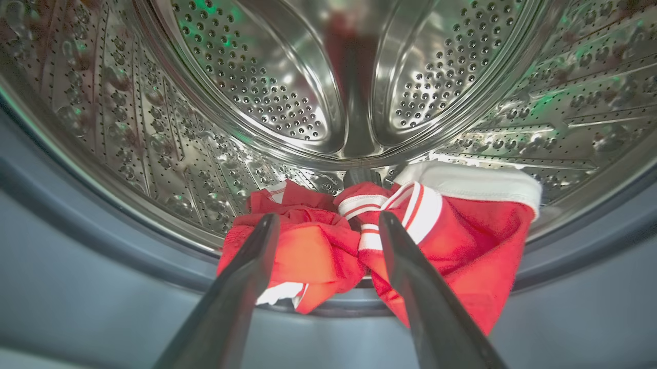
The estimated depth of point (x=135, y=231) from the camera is 17 cm.
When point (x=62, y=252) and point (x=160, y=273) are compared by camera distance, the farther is point (x=160, y=273).
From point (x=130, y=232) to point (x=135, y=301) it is 5 cm.
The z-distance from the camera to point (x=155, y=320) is 14 cm.
